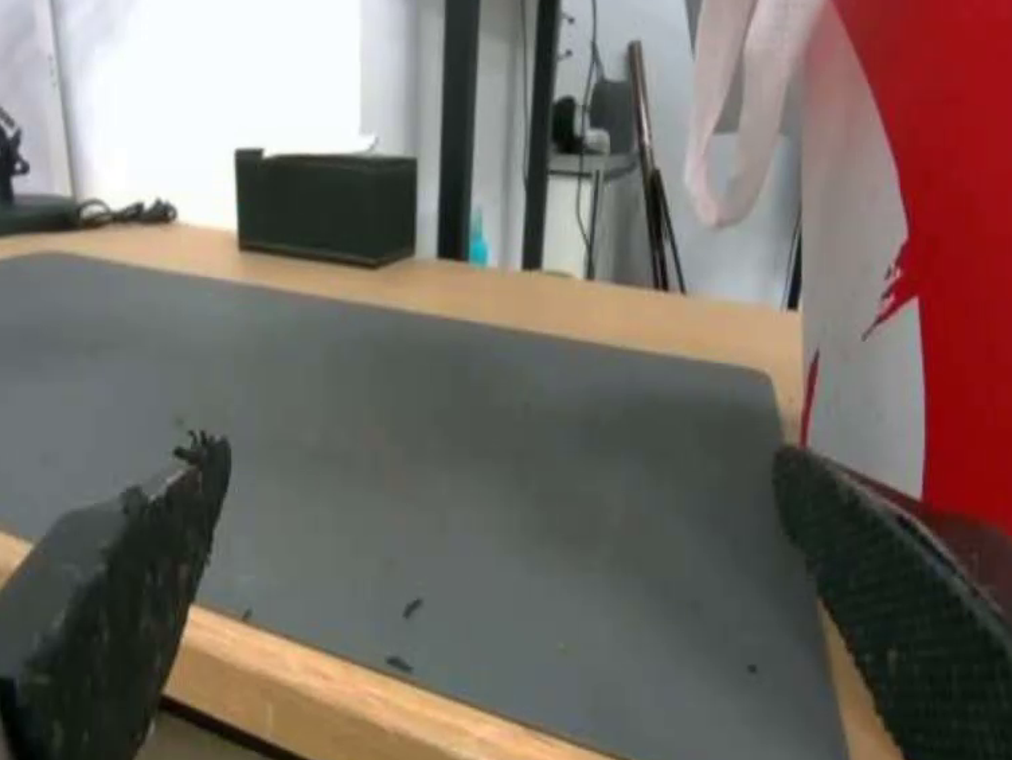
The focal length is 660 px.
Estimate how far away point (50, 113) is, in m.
1.053
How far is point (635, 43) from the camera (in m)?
2.709
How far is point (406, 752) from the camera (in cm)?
22.3
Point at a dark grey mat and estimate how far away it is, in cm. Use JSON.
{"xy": [343, 445], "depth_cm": 39.5}
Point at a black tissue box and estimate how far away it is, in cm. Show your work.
Position in the image: (324, 207)
Opposite edges: (236, 205), (415, 212)
Size in the image = √((415 - 236)² + (212 - 205)²) = 179 px
Actual size ≈ 23.1 cm
Distance from the camera = focal length · actual size / size in the image = 660 · 23.1 / 179 = 85.2 cm
